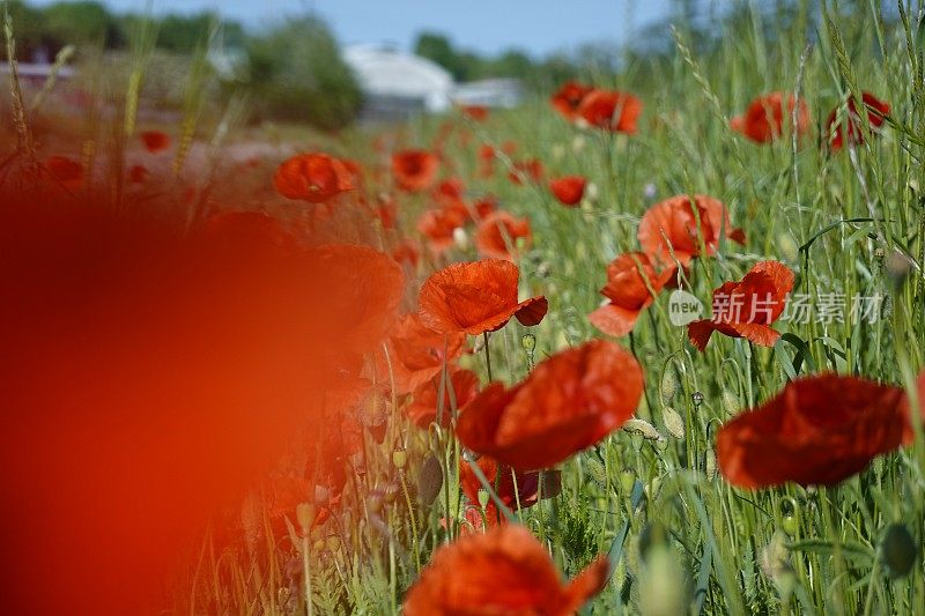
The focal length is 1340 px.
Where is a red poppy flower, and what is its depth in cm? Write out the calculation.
Pixel: (554, 407)
Endpoints: (466, 446), (639, 370)
Apparent size = √((639 − 466)² + (446 − 370)²) = 189 px
Real size ≈ 7.0 cm
Depth = focal length × real size / apparent size = 1340 × 7.0 / 189 = 49.6 cm
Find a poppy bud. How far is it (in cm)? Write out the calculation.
Pixel: (778, 563)
Endpoints: (774, 534), (785, 594)
Apparent size = √((785 − 774)² + (594 − 534)²) = 61 px
Real size ≈ 2.5 cm
Depth = focal length × real size / apparent size = 1340 × 2.5 / 61 = 54.9 cm
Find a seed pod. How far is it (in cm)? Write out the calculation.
Pixel: (898, 550)
Endpoints: (896, 524), (900, 577)
Apparent size = √((900 − 896)² + (577 − 524)²) = 53 px
Real size ≈ 1.9 cm
Depth = focal length × real size / apparent size = 1340 × 1.9 / 53 = 48.0 cm
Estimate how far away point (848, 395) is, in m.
0.48
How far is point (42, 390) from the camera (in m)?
0.75
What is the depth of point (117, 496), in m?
0.72
